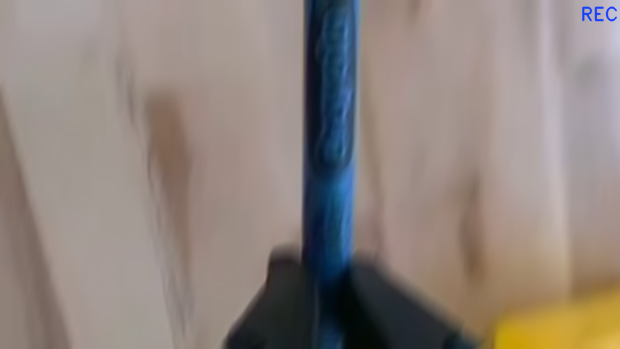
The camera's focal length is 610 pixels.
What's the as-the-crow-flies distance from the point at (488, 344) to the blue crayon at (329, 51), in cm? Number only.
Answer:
22.7
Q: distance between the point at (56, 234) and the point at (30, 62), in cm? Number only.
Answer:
5.9
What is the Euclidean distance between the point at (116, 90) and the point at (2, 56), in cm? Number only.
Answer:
3.8
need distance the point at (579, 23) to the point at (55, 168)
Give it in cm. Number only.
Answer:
22.3
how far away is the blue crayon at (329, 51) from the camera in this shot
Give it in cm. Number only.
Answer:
9.0
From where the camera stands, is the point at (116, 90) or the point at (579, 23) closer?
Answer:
point at (116, 90)
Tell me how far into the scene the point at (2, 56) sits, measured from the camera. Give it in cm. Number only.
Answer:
19.3
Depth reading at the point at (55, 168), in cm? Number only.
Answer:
20.5
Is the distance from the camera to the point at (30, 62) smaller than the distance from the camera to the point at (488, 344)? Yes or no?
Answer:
Yes.
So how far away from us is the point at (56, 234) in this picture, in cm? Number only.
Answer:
20.8
